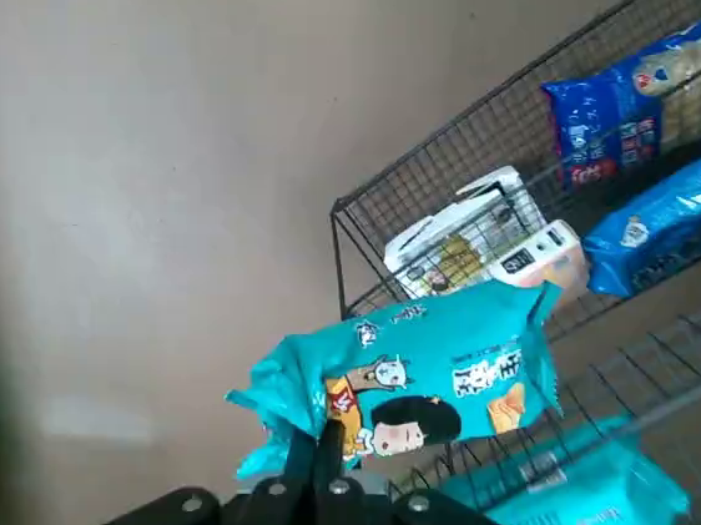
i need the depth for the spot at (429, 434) 14.6cm
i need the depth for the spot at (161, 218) 56.5cm
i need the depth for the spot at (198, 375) 62.5cm
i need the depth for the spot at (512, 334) 15.0cm
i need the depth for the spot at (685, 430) 57.3cm
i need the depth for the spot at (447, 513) 9.6cm
